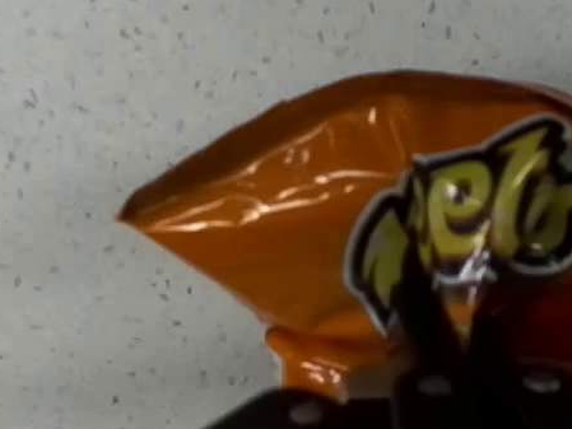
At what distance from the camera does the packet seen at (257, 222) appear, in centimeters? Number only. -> 15
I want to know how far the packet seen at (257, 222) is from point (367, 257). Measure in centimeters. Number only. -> 2
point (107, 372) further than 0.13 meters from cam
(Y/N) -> Y
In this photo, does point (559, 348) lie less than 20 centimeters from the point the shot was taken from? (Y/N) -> Y
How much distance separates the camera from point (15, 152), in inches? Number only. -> 11
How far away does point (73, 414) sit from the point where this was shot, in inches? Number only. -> 12
